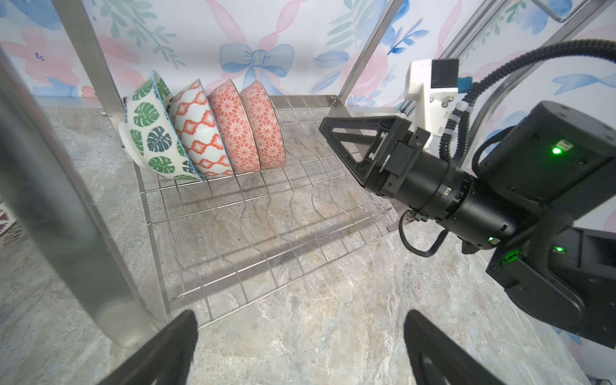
Since the dish rack seen at <242, 233> won't move, the green-patterned bowl seen at <148, 132> must go to the right in the image to meet it.
toward the green-patterned bowl seen at <148, 132>, the camera-relative depth direction for the dish rack seen at <242, 233>: closer
Increasing the gripper's distance from the coral-patterned ceramic bowl seen at <225, 102> requires a lateral move to the right.
Vertical direction in the photo, the dish rack seen at <242, 233> to the green-patterned bowl seen at <148, 132>: up.
In this shot, the vertical image direction of the dish rack seen at <242, 233> with respect to the coral-patterned ceramic bowl seen at <225, 102> is down.
